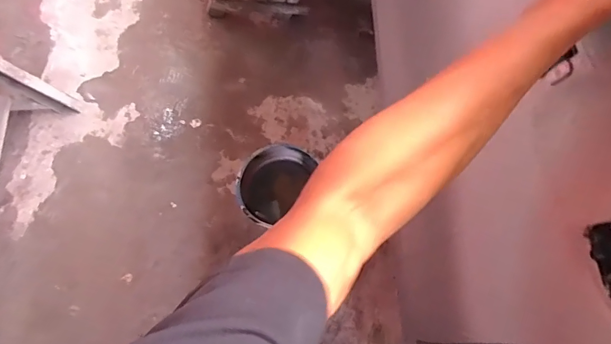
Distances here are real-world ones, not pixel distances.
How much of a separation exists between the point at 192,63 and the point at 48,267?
1.022 m

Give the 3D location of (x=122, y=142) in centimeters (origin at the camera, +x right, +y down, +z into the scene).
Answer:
(-72.1, -11.5, 151.2)

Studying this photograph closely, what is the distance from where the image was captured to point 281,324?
209 mm

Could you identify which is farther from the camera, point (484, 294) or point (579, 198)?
point (484, 294)

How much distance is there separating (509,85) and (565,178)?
0.115m

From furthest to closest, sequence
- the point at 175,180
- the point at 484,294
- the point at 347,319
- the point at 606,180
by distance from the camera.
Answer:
the point at 175,180 → the point at 347,319 → the point at 484,294 → the point at 606,180

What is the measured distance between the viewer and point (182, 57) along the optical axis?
5.144 ft

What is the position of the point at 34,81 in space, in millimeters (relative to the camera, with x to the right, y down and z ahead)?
(-976, -325, 1356)

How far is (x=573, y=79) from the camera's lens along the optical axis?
1.130 ft

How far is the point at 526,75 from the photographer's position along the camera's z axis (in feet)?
0.940

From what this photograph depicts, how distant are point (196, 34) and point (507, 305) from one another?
5.004 feet

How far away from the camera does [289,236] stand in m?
0.262

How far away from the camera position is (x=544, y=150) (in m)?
0.368

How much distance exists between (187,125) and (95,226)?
56.5cm

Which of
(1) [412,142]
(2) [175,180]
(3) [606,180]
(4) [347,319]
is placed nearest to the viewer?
(1) [412,142]

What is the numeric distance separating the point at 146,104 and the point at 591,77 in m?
1.517

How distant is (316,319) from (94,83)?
1.715m

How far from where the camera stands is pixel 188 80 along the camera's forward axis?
1.570 metres

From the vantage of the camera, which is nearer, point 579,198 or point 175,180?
point 579,198

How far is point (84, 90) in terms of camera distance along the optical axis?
5.275ft

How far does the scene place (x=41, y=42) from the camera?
162.1cm

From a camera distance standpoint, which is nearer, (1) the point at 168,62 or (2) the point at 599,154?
(2) the point at 599,154

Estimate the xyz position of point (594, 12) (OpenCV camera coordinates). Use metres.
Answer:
(0.192, -0.107, 0.276)
